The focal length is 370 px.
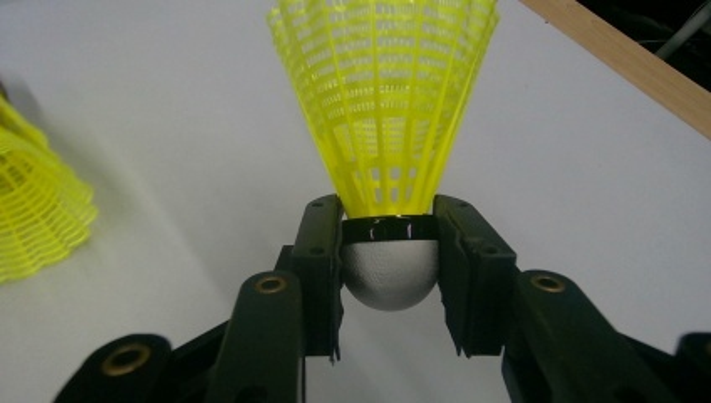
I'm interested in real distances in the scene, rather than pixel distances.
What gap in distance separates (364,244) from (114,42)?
0.22 meters

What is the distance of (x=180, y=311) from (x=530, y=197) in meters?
0.18

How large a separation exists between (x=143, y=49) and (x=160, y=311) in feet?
0.51

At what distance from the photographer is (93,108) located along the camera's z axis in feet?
0.62

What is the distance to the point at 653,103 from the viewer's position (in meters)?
0.26

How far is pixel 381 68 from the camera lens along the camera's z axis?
8.0 centimetres

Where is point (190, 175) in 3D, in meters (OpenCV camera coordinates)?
(-0.081, -0.013, 0.178)

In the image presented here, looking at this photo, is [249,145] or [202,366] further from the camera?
[249,145]

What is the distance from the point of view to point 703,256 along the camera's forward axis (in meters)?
0.20

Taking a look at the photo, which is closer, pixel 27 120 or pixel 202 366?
pixel 202 366

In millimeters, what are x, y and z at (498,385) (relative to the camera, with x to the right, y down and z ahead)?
(60, 77, 152)

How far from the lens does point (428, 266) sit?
87mm

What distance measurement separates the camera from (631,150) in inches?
9.27

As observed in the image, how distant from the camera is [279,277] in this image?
69 millimetres

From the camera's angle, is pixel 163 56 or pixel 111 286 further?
pixel 163 56

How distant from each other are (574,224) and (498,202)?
0.04 meters

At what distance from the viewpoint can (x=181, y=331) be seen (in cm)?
14.4

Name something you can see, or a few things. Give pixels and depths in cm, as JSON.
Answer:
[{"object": "yellow shuttlecock", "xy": [386, 108], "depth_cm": 8.2}]
